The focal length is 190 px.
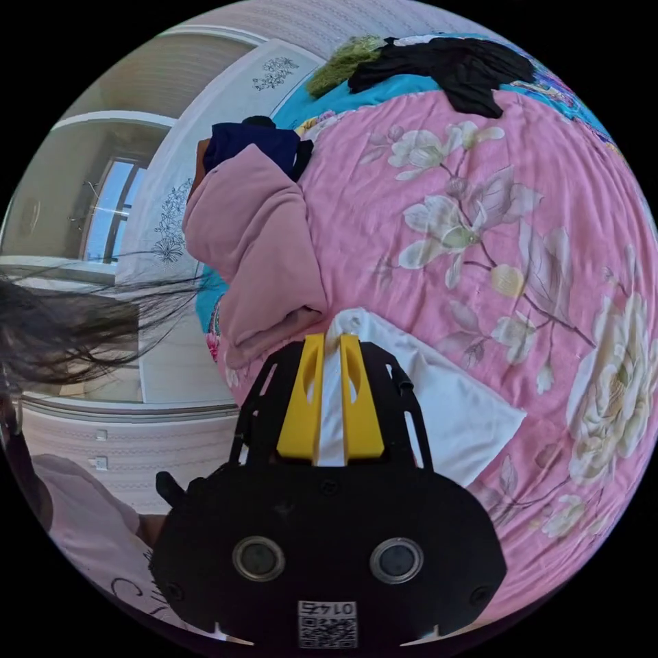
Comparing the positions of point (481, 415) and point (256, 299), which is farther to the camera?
point (256, 299)

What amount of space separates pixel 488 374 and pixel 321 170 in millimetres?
378

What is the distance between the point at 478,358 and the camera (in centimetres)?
13.1

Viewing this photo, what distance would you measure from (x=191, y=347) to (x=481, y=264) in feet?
4.378

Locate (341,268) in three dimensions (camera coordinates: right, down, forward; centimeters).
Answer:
(1.3, -8.3, 22.5)

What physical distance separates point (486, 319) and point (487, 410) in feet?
0.244

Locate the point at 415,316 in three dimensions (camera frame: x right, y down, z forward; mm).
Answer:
(79, -19, 169)

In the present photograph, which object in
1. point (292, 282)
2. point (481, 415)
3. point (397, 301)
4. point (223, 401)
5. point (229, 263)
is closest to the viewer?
point (481, 415)

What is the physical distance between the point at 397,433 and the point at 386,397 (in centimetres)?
1.7

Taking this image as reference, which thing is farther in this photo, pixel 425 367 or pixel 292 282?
pixel 292 282

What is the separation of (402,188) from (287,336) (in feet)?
0.802

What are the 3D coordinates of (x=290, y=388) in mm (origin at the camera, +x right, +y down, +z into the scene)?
(-18, 23, 81)

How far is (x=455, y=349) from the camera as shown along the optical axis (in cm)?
14.5

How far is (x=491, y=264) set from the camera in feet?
0.403

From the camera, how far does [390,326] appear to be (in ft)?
0.577

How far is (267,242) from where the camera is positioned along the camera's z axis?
278 mm

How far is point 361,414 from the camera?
2.76 inches

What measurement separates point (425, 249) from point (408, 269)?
0.085 ft

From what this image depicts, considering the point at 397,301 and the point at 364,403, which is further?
the point at 397,301

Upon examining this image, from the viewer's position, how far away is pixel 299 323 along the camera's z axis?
0.249 m

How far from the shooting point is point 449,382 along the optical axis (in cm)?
13.9

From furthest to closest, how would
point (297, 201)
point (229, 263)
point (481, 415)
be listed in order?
point (229, 263)
point (297, 201)
point (481, 415)

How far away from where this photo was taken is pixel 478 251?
5.08 inches
